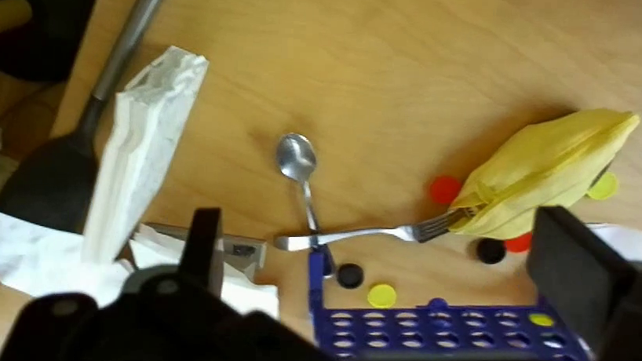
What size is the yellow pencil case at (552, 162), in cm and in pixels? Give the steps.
True span ≈ 19.8 cm
Edges: (451, 230), (628, 112)
Span in the image = √((628 − 451)² + (230 − 112)²) = 213 px
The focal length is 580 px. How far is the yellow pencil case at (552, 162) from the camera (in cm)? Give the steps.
Distance from the camera = focal length × true span / span in the image = 580 × 19.8 / 213 = 53.9 cm
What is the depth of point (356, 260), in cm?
66.8
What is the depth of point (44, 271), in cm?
70.9
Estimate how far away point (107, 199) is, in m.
0.55
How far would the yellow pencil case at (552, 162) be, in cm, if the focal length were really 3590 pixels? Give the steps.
Distance from the camera = focal length × true span / span in the image = 3590 × 19.8 / 213 = 333.7 cm
